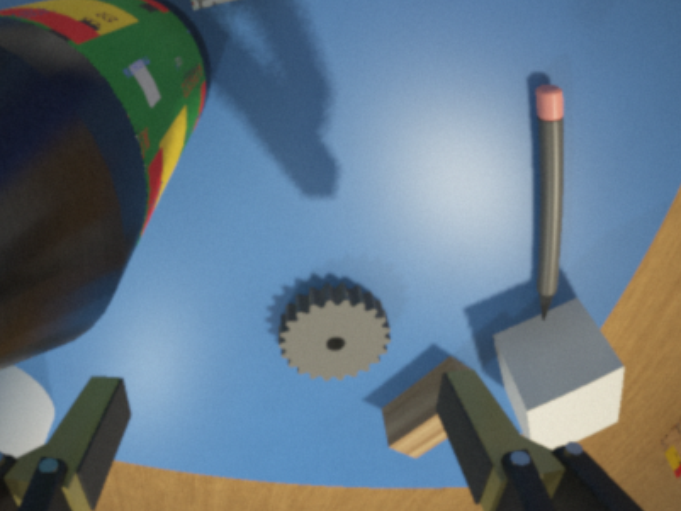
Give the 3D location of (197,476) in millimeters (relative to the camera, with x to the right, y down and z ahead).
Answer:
(-507, 820, 1549)

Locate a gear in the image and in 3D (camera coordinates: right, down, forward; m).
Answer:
(332,320), at (-0.003, 0.027, 0.197)

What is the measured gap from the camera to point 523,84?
161 mm

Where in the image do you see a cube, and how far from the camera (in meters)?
[561,376], 0.196 meters

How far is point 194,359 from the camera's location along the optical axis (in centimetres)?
21.9

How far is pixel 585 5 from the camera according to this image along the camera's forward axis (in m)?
0.14

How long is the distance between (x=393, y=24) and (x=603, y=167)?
0.11 meters

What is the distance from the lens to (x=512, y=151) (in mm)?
176

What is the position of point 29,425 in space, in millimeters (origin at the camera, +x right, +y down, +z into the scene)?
(-165, 93, 203)

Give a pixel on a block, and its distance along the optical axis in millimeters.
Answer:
[416, 413], 231 millimeters

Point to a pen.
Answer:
(549, 190)

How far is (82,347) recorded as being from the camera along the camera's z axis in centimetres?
20.8

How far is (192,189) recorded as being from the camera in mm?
170

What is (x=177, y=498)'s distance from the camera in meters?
1.65

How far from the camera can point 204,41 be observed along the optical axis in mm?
141

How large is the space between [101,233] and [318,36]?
11.3 centimetres
